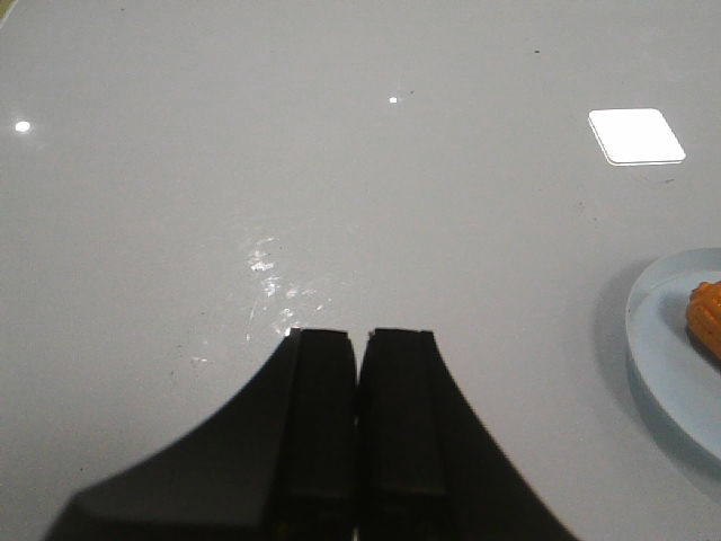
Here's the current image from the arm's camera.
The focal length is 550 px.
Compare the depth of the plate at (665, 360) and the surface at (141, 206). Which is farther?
the surface at (141, 206)
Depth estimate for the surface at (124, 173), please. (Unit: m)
roughly 0.494 m
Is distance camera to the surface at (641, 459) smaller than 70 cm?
yep
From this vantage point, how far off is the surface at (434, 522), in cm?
roughly 7.1 cm
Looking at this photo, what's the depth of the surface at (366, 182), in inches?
roughly 19.5 in
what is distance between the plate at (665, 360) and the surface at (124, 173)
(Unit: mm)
roughly 459 mm
